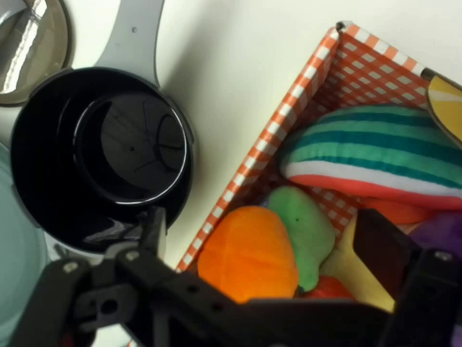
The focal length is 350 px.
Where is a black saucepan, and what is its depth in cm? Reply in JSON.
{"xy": [102, 139], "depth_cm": 28.6}
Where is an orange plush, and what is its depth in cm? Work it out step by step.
Location: (245, 261)
Opposite edges: (198, 259), (292, 249)
Apparent size = sqrt((292 - 198)^2 + (259 - 249)^2) = 95 px
Real size: about 4.9 cm
Depth = focal length * real size / apparent size = 350 * 4.9 / 95 = 18.1 cm
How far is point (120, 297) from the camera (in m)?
0.114
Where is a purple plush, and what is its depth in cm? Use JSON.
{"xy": [461, 233], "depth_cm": 16.8}
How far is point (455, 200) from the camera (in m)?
0.177
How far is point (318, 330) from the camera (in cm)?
8.6
